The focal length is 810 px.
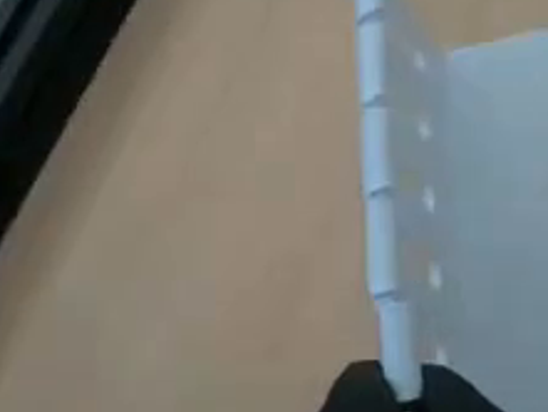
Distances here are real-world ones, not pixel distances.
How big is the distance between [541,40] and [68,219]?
0.353 feet

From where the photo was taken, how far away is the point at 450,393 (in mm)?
91

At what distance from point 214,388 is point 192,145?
53 millimetres

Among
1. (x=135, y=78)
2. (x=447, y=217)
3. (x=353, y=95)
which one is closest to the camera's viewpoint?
(x=447, y=217)

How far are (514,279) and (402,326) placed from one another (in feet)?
0.12

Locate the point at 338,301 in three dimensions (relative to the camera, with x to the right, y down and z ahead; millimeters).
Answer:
(12, 17, 145)

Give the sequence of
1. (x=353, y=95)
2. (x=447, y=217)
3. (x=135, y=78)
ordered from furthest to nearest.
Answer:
(x=135, y=78) > (x=353, y=95) > (x=447, y=217)

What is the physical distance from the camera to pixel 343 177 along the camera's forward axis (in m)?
0.15

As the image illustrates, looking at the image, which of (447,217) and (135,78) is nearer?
(447,217)

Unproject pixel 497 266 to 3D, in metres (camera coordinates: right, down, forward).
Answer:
(0.037, 0.010, 0.131)

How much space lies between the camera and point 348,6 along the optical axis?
0.17m

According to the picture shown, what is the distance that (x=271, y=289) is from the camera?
15.2 cm

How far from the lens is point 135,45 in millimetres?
194

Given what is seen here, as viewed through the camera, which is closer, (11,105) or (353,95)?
(353,95)

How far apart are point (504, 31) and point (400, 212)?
57 mm

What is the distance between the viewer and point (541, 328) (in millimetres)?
124

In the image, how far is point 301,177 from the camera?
15.9 centimetres

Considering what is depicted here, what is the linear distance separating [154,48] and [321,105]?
4.9 cm

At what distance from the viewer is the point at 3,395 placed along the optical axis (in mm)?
174

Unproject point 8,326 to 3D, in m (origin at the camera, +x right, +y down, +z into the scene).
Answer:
(-0.058, 0.027, 0.180)

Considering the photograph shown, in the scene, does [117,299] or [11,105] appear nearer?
[117,299]

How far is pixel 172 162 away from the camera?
0.576 ft

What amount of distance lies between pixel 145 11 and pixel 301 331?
3.64 inches
